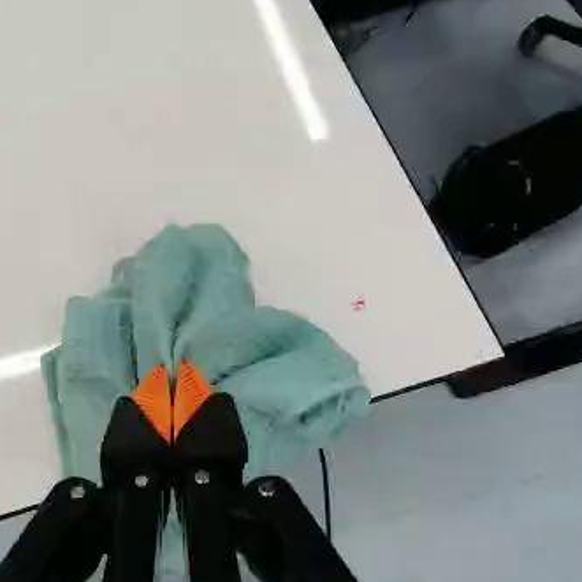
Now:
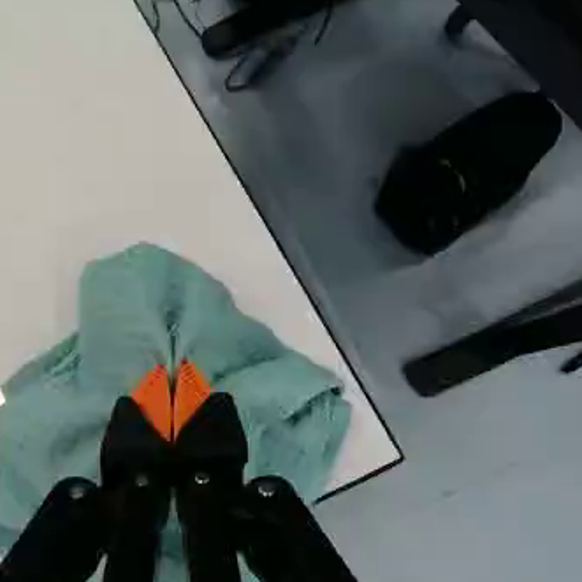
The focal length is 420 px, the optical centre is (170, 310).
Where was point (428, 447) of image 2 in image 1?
[457, 448]
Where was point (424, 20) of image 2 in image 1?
[499, 29]
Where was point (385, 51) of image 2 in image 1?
[458, 56]
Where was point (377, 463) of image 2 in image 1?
[480, 359]
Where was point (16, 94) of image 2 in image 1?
[153, 4]
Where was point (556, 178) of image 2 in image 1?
out of view
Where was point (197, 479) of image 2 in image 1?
on the gripper
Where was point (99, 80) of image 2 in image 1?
out of view
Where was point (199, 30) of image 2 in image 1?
hidden
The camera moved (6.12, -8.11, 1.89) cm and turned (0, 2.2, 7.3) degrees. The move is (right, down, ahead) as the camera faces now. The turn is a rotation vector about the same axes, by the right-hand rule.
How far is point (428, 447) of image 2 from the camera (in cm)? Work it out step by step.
Same point in image 1: (457, 448)
Lens distortion: small
Without the rotation = (457, 448) rotated by (0, -2.2, -7.3) degrees = (449, 409)
Parallax in y = 409 − 447 = -38 px
Pixels from centre = 409 − 310 = 99 px
Depth = (focal length × move down − pixels from centre × move ahead) / parallax = (420 × (-8.11) − 99 × 1.89) / (-38) = (-3406.2 − 187.11) / (-38) = -3593.31 / (-38) = 94.6 cm
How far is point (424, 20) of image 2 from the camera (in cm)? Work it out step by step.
Same point in image 1: (499, 29)
Lens distortion: too large to triangulate
Depth by eye ≈ 124.1 cm
